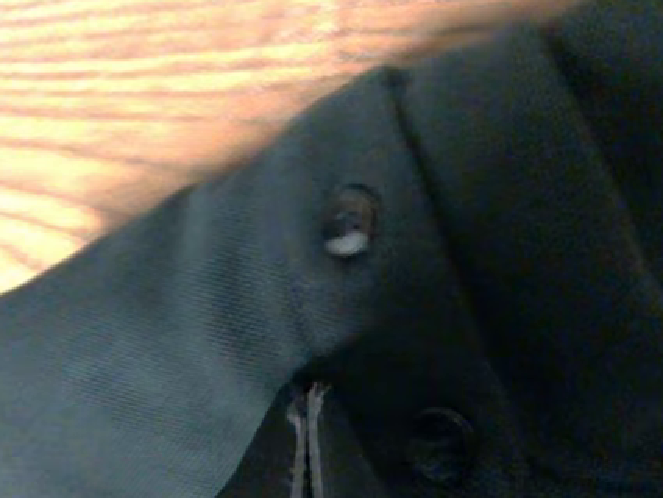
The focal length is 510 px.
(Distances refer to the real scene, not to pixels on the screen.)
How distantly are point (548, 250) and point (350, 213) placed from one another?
0.036 m

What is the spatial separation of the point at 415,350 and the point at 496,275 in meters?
0.021

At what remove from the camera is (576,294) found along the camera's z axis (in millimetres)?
92

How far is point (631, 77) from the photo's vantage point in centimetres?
10.3

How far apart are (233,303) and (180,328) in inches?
0.58

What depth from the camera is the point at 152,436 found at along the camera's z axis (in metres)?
0.114

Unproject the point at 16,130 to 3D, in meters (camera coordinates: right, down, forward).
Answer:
(-0.121, -0.045, 0.186)

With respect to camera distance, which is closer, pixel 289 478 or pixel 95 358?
pixel 289 478

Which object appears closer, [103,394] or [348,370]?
[348,370]

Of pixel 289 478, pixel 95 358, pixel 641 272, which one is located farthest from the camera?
pixel 95 358

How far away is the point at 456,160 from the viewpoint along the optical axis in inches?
3.81

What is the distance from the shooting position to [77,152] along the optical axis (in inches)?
6.89

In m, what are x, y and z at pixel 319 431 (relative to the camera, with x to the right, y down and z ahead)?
(-0.002, 0.026, 0.074)

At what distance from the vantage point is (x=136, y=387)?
0.113m

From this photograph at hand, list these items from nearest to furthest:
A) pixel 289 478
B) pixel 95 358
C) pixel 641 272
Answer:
1. pixel 289 478
2. pixel 641 272
3. pixel 95 358

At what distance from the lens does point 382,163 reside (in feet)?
0.321

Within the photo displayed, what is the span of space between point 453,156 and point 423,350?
0.037 metres

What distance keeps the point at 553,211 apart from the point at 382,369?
0.042 meters

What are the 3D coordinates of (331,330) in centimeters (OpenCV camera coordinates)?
(0.0, 1.5, 9.3)

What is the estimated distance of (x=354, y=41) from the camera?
13.6 centimetres

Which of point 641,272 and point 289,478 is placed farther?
point 641,272

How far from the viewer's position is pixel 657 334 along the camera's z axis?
0.299 feet
